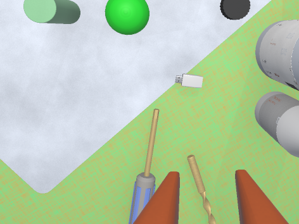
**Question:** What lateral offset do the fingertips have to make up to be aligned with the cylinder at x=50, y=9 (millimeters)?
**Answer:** Best guess: 117 mm to the left.

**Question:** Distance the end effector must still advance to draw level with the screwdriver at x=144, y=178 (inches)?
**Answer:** Looks like 6.6 in.

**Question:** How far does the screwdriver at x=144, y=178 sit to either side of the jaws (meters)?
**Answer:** It's 0.060 m to the left.

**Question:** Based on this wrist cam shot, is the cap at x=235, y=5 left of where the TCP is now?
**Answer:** No.

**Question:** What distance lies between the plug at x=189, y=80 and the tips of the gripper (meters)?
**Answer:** I estimate 0.250 m.

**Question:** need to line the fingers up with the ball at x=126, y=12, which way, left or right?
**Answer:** Going by the photo, left.

